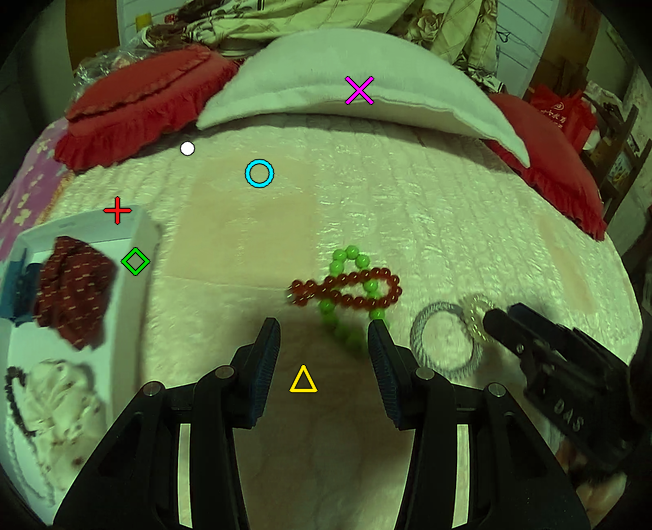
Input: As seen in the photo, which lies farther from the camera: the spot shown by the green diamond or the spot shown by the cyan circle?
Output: spot shown by the cyan circle
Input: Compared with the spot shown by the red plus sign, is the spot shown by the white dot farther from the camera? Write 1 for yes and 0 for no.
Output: 1
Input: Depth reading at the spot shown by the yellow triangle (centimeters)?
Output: 13.0
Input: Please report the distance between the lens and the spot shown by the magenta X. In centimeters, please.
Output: 21.4
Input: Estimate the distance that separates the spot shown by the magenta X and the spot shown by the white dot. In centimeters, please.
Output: 19.4
